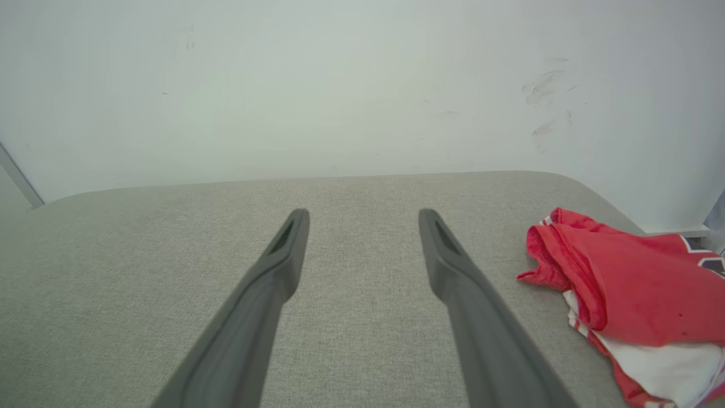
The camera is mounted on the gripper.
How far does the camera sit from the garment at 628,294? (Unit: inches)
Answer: 8.6in
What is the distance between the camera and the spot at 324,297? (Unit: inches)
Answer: 10.6in
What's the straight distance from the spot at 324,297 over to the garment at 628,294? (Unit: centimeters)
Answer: 26.3cm
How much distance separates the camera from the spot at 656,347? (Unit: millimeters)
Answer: 201mm
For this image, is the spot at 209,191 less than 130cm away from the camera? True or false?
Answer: true
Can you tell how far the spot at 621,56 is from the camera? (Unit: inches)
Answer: 20.1in
